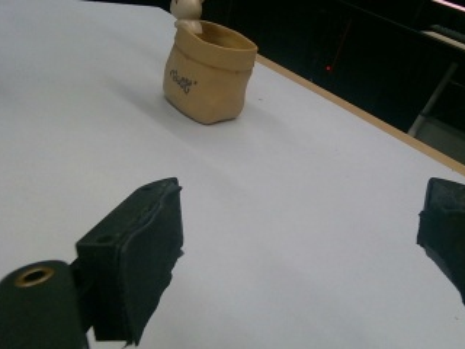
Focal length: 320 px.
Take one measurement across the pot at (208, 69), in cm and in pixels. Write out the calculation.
True span ≈ 10.3 cm
Opposite edges: (204, 124), (214, 24)
Apparent span = √((214 - 204)² + (124 - 24)²) = 100 px
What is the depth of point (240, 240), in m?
0.205
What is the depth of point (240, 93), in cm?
31.0
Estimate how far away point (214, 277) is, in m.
0.178
